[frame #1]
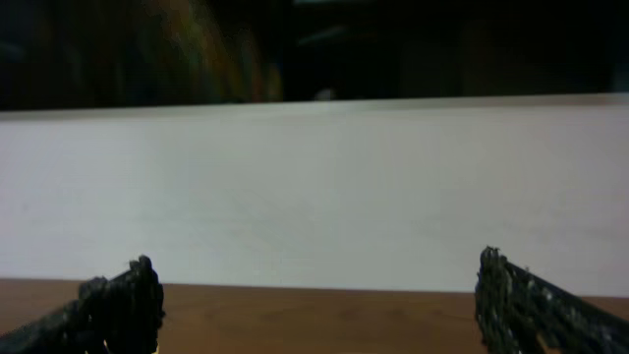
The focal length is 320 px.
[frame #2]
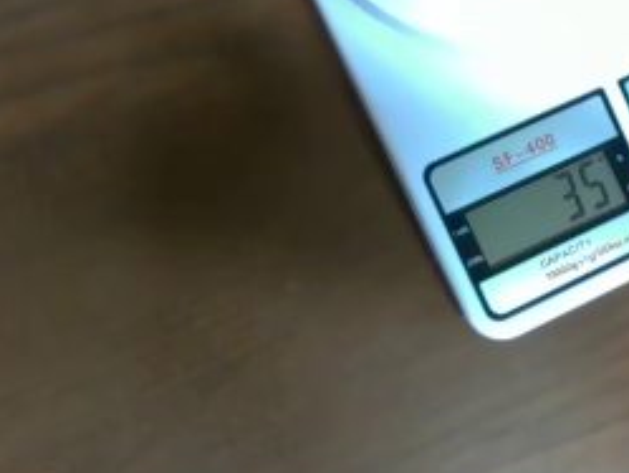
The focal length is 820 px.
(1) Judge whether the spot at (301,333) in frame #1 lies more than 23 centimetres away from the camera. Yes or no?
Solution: yes
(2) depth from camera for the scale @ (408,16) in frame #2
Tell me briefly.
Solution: Depth: 26.6 centimetres.
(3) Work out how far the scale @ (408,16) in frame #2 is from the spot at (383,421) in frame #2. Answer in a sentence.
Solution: It comes to 13.2 centimetres.
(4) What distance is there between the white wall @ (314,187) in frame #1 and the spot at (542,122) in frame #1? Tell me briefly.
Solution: About 43.6 centimetres, straight-line.
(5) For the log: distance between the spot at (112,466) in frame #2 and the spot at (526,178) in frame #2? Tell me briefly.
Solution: 16.3 centimetres
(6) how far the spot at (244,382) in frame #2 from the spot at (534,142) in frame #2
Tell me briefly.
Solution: About 12.4 centimetres, straight-line.
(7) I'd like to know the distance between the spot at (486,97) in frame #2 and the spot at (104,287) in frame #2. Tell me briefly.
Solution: Somewhere around 14.2 centimetres.
